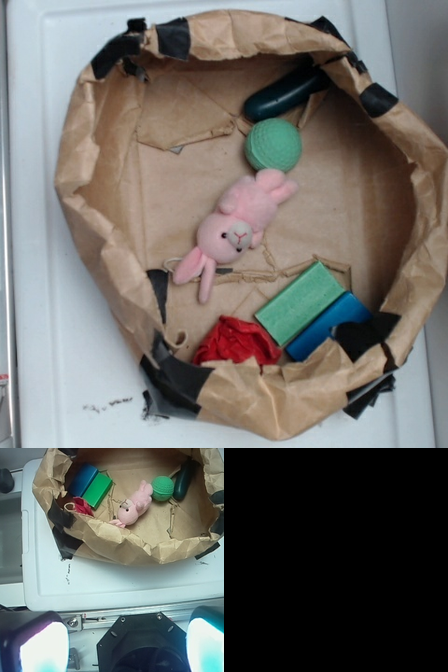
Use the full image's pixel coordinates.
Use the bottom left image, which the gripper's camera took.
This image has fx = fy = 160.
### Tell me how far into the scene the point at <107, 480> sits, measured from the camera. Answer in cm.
about 28.2cm

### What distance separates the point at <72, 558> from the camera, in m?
about 0.292m

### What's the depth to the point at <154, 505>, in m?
about 0.284m

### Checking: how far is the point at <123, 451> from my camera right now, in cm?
about 27.8cm

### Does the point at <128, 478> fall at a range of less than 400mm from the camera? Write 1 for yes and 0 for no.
1

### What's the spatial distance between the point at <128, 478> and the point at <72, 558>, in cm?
about 17.4cm

